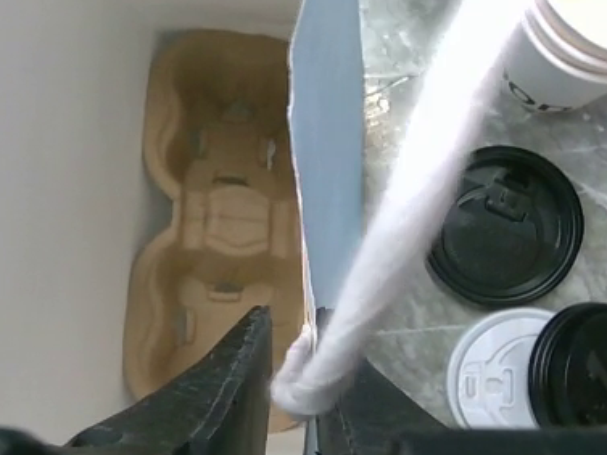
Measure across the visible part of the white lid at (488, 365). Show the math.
Real size ≈ 4.4 cm
Endpoints: (450, 360), (528, 372)
Apparent size = √((528 - 450)² + (372 - 360)²) = 79 px
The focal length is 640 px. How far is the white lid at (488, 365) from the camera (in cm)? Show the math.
Depth = focal length · real size / apparent size = 640 · 4.4 / 79 = 35.6 cm
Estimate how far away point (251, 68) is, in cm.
37.8
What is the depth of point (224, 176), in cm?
36.2
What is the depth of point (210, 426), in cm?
8.4
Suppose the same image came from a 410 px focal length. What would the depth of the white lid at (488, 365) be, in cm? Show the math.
Depth = focal length · real size / apparent size = 410 · 4.4 / 79 = 22.8 cm
